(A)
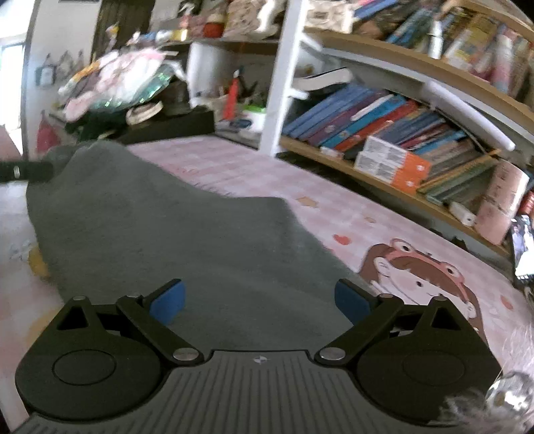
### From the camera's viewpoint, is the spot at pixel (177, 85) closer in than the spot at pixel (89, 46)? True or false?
true

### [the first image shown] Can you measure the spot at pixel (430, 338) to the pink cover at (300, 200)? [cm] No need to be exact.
34

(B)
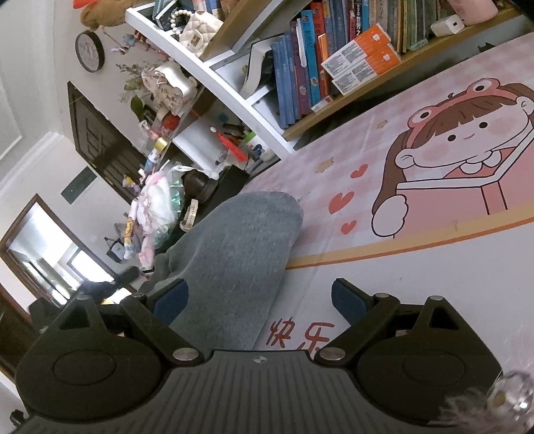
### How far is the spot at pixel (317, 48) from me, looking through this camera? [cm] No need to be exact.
42

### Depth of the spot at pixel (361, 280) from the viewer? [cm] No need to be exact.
16

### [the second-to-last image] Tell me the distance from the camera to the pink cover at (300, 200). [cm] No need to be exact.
39

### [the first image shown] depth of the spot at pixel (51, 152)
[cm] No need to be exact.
25

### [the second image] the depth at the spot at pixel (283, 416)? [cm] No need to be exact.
4

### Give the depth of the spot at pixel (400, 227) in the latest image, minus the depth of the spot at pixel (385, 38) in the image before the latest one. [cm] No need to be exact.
-24

